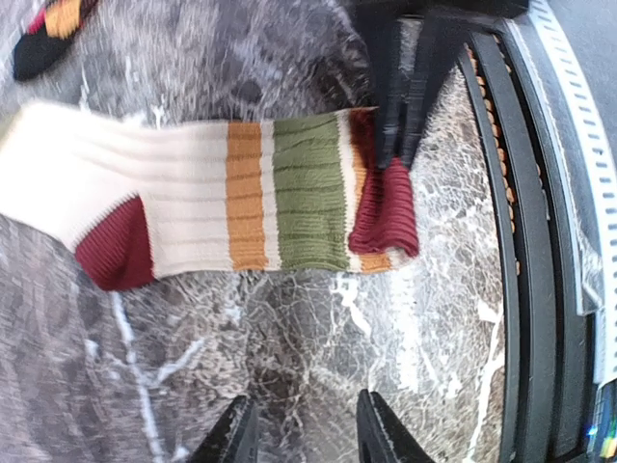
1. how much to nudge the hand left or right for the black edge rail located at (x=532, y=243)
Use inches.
That's 5.0 inches right.
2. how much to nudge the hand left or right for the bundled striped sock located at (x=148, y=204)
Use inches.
That's 3.1 inches left.
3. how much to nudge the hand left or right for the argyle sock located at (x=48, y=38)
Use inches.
That's 7.3 inches left.
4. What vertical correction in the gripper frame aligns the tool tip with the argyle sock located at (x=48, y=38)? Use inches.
In the gripper frame, the vertical correction needed to align with the argyle sock located at (x=48, y=38) is 5.9 inches up.
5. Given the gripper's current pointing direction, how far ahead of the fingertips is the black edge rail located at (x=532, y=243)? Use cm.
The black edge rail located at (x=532, y=243) is 7.8 centimeters ahead.
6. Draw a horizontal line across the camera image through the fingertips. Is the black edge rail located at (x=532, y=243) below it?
No.
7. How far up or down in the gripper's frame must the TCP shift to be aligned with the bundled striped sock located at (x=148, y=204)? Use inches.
For the arm to point straight at the bundled striped sock located at (x=148, y=204), its up/down shift in the end effector's frame is 1.5 inches up.
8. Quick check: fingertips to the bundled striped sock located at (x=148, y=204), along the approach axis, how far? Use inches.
Looks like 3.3 inches.
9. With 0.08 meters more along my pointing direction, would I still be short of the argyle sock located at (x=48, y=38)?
Yes.
